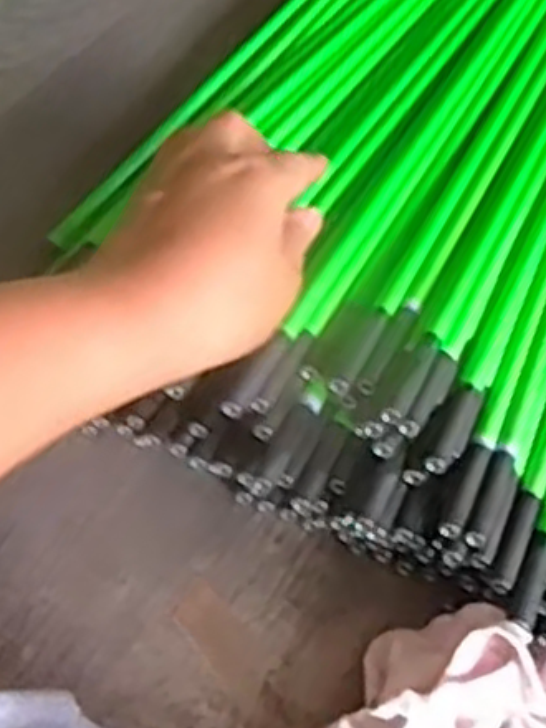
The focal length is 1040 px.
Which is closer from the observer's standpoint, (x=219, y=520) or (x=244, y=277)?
(x=244, y=277)

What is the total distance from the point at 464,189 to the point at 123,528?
206 mm

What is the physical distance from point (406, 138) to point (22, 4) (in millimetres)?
259

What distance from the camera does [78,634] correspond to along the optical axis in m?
0.375

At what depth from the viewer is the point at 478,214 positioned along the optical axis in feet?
1.457

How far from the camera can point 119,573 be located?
1.279 ft

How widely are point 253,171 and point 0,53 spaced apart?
275 millimetres

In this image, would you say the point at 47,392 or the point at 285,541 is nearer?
the point at 47,392

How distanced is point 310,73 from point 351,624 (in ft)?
0.903

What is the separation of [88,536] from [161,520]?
0.090ft

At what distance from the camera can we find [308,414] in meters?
0.392

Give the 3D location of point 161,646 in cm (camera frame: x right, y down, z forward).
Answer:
(-3.8, 9.6, 37.4)

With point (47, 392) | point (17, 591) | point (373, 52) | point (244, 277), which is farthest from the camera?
point (373, 52)

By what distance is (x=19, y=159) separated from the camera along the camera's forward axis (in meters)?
0.519

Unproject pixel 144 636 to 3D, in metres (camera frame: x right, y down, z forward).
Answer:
(-0.044, 0.093, 0.376)

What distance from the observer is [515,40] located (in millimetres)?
541

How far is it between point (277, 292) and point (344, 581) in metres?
0.113

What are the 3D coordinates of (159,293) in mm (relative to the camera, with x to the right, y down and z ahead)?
(-35, -22, 324)

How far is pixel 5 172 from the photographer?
513 mm

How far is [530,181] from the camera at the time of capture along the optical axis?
1.534 ft

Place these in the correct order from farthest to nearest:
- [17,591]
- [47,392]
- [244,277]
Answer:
[17,591]
[244,277]
[47,392]

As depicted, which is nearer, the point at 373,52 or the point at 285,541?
the point at 285,541

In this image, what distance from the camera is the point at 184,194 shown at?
350 mm
